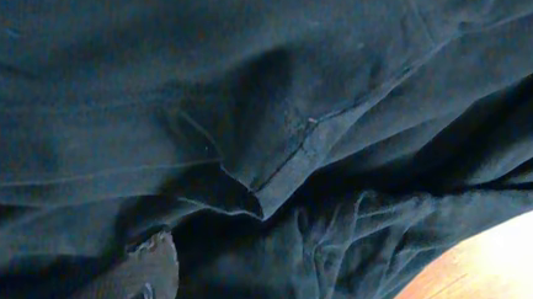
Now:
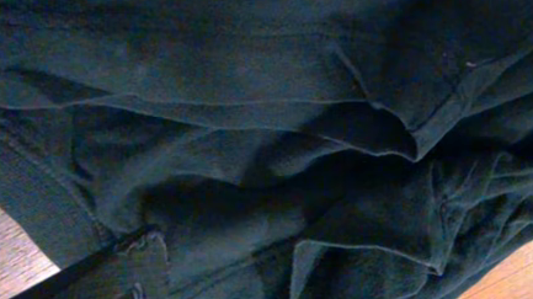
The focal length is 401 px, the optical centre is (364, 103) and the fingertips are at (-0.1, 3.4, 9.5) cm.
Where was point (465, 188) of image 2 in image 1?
[332, 232]
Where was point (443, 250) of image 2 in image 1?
[320, 295]
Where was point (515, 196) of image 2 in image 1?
[397, 228]
